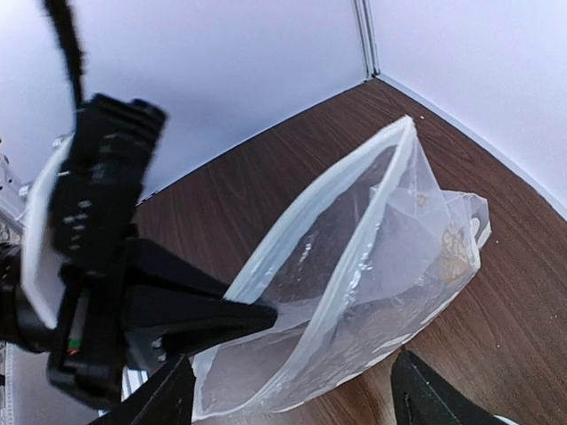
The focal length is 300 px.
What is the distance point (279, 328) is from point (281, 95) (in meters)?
0.637

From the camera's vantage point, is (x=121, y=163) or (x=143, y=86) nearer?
(x=121, y=163)

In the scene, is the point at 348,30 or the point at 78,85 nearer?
the point at 78,85

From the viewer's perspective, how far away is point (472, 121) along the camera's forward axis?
1.615 feet

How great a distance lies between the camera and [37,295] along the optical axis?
8.1 centimetres

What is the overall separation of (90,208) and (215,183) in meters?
0.559

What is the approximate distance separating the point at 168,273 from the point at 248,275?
3.7 centimetres

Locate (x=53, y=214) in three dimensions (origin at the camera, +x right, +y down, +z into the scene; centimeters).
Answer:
(-6.2, 0.1, 6.5)

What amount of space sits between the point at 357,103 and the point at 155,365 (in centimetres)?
64.7

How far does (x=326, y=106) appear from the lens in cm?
66.8

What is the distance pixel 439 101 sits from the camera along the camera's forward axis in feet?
1.835

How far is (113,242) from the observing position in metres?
0.079

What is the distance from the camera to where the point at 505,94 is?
385 mm

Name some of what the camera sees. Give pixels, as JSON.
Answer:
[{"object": "bag", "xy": [382, 257]}]

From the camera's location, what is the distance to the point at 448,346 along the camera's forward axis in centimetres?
31.3

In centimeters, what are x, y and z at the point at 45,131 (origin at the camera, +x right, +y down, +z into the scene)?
(-47.9, -16.1, 46.0)

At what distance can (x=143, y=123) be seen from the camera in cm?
7.2

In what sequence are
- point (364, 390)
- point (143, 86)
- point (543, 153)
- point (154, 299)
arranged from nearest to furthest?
point (154, 299), point (364, 390), point (543, 153), point (143, 86)
